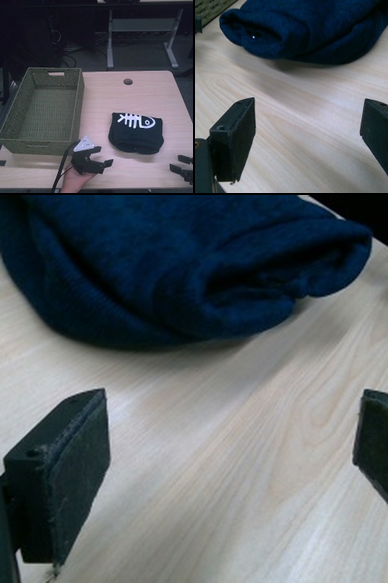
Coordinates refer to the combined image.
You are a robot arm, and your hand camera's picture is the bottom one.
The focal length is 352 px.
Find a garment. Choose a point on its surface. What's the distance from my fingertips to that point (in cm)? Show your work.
Where the fingertips would meet: pixel (232, 412), depth ≈ 11.4 cm
Garment: pixel (182, 260), depth ≈ 15.8 cm
Forward = object depth − fingertip depth = 15.8 − 11.4 = 4.4 cm
Right of the fingertips ≈ -1.9 cm
Down from the fingertips ≈ -6.6 cm
Distance = √(forward² + right² + down²) = √(4.4² + (-1.9)² + (-6.6)²) = 8.2 cm
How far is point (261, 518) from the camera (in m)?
0.136
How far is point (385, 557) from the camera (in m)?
0.143
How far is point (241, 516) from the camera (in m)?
0.134
